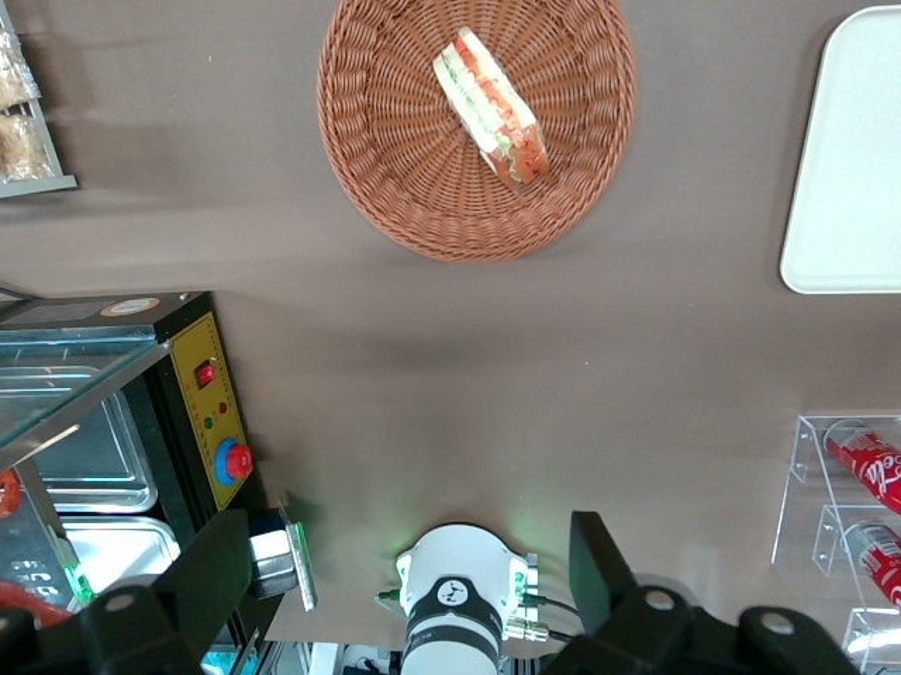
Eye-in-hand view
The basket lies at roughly 577 millimetres from the camera.
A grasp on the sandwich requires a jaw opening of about 51 millimetres.
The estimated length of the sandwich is 150 millimetres.
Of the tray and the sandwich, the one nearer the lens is the sandwich.
